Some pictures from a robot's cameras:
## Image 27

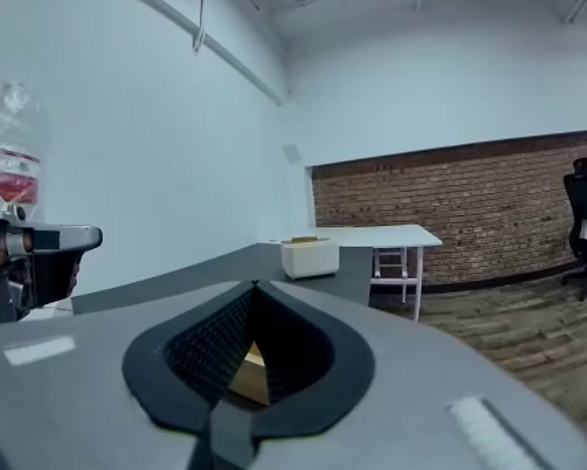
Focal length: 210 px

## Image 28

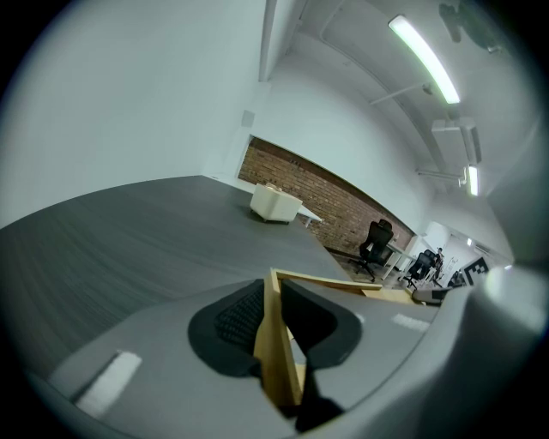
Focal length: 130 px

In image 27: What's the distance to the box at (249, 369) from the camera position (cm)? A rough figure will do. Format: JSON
{"value_cm": 27}
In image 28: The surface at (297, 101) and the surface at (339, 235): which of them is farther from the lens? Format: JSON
{"value": "surface at (339, 235)"}
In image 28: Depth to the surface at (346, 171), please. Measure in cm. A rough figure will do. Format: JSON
{"value_cm": 193}
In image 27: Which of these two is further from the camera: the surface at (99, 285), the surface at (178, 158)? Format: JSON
{"value": "surface at (178, 158)"}
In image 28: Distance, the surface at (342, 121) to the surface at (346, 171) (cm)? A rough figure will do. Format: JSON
{"value_cm": 82}
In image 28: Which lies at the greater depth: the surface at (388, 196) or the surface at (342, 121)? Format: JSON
{"value": "surface at (388, 196)"}
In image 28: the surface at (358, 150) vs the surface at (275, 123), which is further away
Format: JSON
{"value": "surface at (358, 150)"}
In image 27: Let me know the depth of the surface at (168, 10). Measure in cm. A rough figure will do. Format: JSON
{"value_cm": 55}
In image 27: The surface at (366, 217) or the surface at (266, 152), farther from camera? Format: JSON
{"value": "surface at (366, 217)"}
